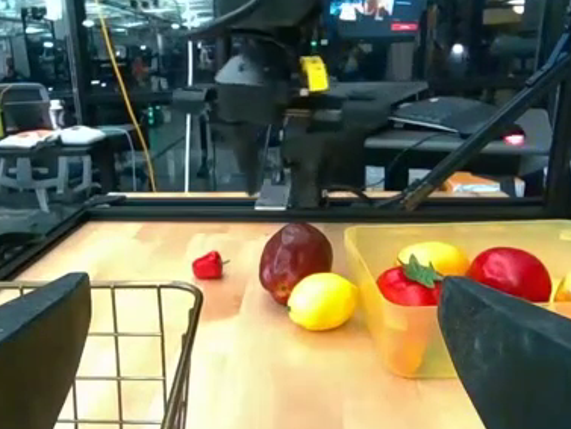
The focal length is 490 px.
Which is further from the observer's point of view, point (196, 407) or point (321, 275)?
point (321, 275)

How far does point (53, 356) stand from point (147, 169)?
3.397m

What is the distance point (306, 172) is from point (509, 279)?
0.365m

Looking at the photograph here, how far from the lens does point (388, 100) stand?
1.279m

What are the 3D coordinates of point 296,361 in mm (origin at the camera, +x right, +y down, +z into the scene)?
(8, 125, 422)

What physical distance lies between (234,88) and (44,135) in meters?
1.920

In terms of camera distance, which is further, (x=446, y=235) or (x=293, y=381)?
(x=446, y=235)

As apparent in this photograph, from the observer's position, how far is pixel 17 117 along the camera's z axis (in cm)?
208.7

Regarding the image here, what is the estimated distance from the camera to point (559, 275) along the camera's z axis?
22.29 inches

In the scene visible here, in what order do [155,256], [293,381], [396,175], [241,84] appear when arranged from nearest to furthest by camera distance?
[241,84] → [293,381] → [155,256] → [396,175]

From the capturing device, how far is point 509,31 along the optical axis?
10.254 ft

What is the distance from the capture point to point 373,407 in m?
0.370

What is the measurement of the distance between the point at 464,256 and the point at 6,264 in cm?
52.9

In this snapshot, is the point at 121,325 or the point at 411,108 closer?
the point at 121,325

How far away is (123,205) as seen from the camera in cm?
82.7

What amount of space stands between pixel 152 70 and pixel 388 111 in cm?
251.9

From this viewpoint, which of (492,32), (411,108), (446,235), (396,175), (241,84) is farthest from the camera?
(492,32)

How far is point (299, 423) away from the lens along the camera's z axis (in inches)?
13.90

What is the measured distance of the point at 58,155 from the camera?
1.921 m

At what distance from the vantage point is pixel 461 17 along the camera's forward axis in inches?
121.87

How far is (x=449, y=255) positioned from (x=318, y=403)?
0.215 meters

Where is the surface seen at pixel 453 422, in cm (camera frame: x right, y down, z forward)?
(11.5, 14.4, 35.7)

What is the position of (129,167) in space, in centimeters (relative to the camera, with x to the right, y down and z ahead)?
(-110.4, -33.1, 335.5)
